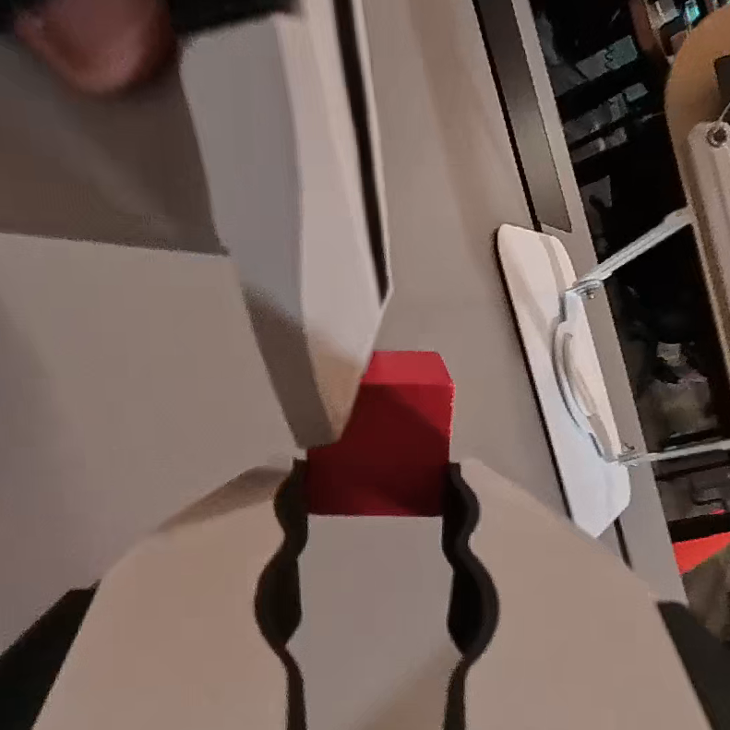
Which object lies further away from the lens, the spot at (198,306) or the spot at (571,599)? the spot at (198,306)
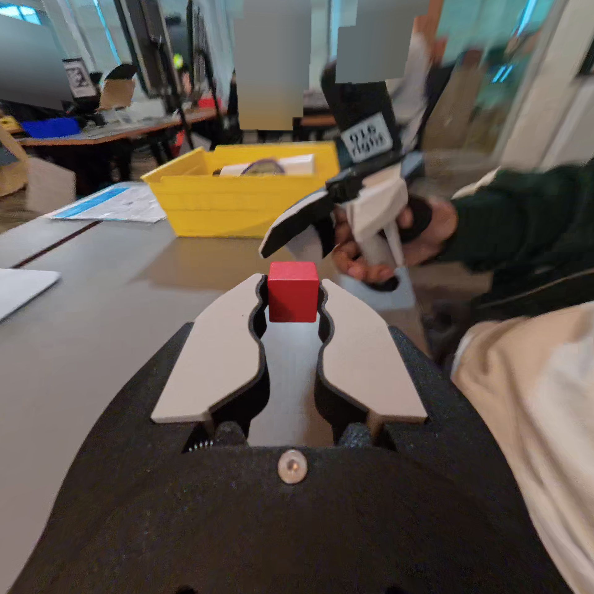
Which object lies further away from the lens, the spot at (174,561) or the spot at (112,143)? the spot at (112,143)
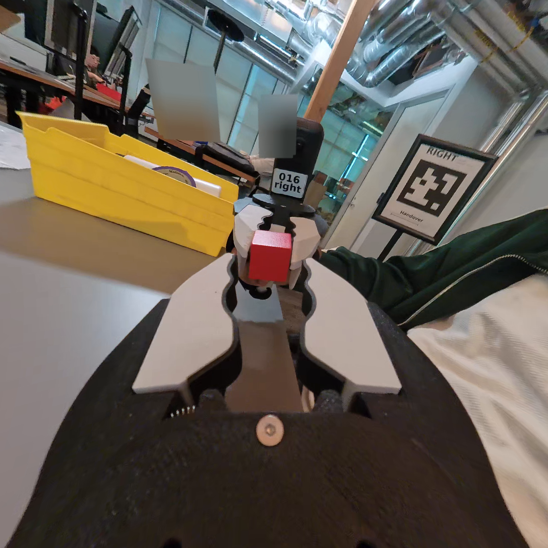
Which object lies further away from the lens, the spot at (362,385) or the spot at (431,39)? the spot at (431,39)
